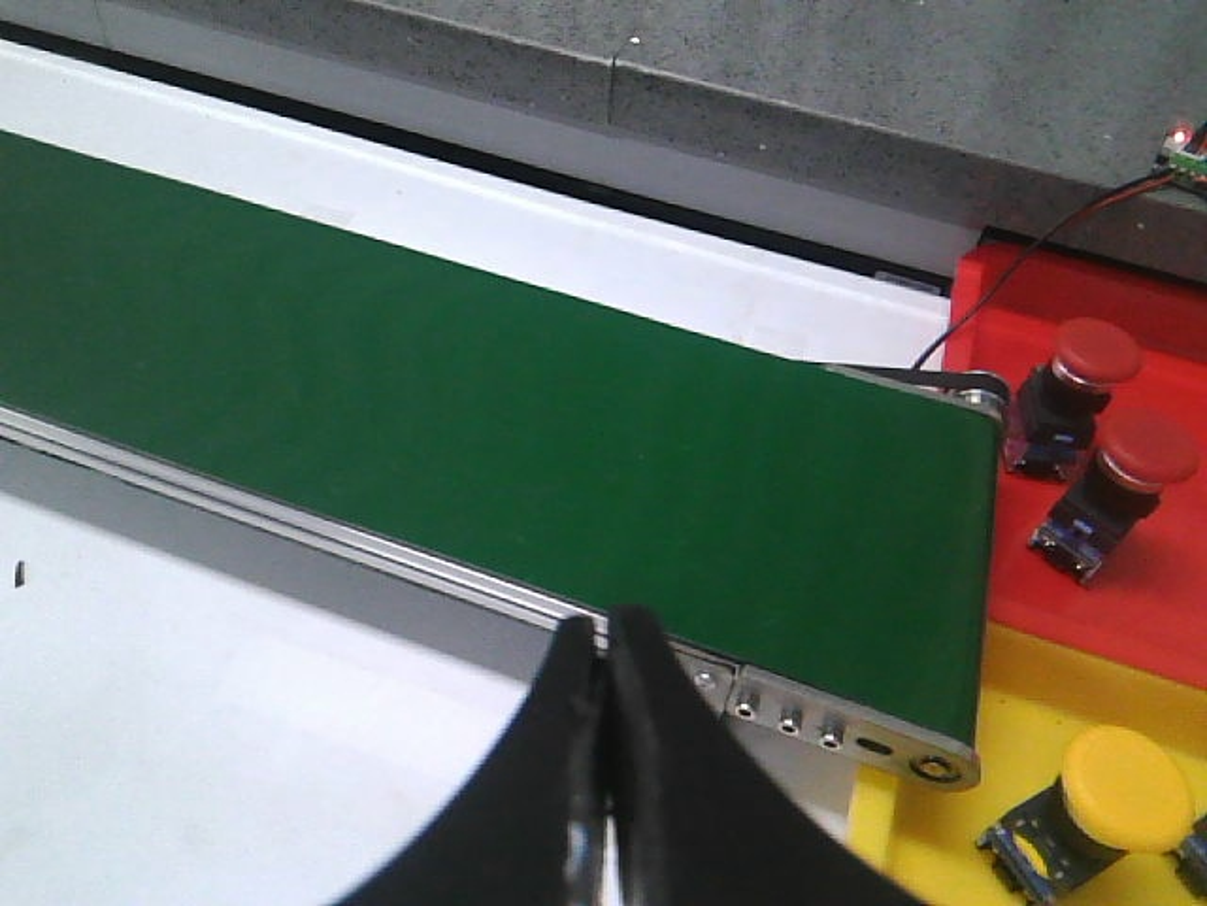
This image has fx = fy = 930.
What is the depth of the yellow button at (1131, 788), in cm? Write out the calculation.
True size: about 3.7 cm
Endpoints: (1064, 788), (1189, 788)
Size in the image = 1189 - 1064 = 125 px
Depth = focal length * true size / size in the image = 930 * 3.7 / 125 = 27.5 cm
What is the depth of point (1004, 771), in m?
0.36
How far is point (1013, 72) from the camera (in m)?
0.53
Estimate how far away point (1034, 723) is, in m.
0.37
